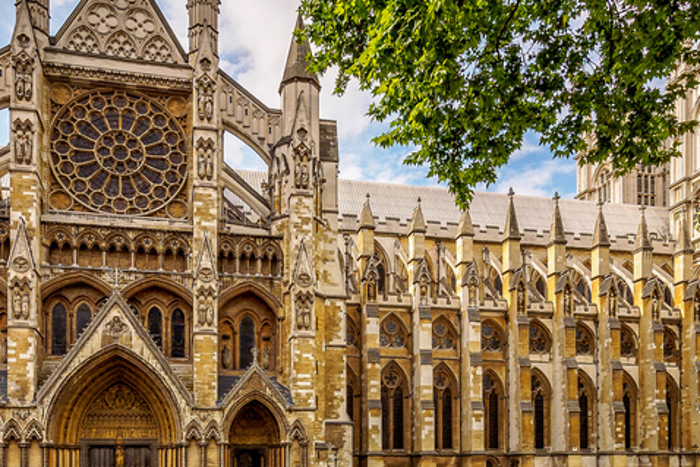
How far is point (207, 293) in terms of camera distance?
30984mm

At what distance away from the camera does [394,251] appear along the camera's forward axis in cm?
5067

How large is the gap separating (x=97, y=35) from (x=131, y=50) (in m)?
1.36

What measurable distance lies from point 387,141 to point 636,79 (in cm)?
414

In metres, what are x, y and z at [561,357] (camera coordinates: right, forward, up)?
(11.82, 47.71, -6.94)

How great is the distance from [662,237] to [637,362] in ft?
38.2

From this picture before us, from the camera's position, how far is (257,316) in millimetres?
33249

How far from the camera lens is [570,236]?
56525 millimetres

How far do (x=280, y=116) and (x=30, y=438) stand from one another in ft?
48.3

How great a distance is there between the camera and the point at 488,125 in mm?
13051

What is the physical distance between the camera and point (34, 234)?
99.4 ft

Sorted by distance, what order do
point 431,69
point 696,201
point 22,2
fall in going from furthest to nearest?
point 696,201 → point 22,2 → point 431,69

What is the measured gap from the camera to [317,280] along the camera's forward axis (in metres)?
33.1

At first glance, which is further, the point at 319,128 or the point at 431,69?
the point at 319,128

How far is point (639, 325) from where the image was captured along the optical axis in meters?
50.7

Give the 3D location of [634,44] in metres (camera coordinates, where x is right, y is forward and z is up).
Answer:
(3.98, 11.64, 2.64)

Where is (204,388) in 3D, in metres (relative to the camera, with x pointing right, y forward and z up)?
(-5.07, 30.69, -5.41)

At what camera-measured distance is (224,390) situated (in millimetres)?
31903

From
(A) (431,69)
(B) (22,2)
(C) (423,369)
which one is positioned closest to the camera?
(A) (431,69)

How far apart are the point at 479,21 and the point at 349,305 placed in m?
33.8

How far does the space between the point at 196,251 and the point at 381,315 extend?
1560 cm

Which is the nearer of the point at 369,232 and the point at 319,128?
the point at 319,128
